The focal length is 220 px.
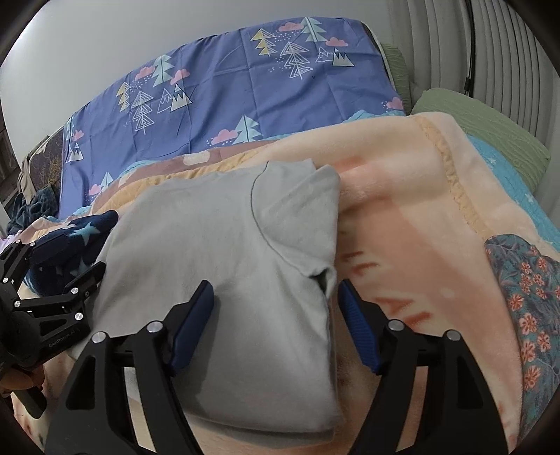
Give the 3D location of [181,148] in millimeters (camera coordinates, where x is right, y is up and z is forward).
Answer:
(-317, 266, 635)

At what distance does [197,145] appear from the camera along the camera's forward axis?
63.8 cm

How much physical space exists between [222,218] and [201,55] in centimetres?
76.5

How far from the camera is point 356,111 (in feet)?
1.901

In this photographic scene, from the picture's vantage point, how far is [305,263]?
0.113m

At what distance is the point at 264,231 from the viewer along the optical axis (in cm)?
14.8

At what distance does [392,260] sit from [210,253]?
16.6 cm

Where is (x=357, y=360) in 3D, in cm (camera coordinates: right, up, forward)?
(4.7, -7.7, 10.1)

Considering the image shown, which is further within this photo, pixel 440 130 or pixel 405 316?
pixel 440 130

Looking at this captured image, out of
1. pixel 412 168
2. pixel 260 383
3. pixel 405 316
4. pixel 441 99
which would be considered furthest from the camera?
pixel 441 99

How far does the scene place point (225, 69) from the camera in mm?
584

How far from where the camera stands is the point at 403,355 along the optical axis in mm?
54

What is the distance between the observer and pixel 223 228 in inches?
6.28

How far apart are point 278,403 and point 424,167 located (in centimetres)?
31.9

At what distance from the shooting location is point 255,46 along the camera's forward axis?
562mm

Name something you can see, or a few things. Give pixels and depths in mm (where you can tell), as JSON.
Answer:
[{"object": "peach fleece blanket", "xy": [402, 195], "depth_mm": 248}, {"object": "floral garment", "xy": [524, 301]}, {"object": "pale grey T-shirt", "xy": [224, 245], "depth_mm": 144}, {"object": "green pillow", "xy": [483, 132]}, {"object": "blue tree-print sheet", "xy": [227, 91], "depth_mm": 608}, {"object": "navy star-print garment", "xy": [73, 238]}]

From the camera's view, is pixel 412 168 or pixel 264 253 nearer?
pixel 264 253

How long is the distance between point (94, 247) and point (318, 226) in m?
0.333
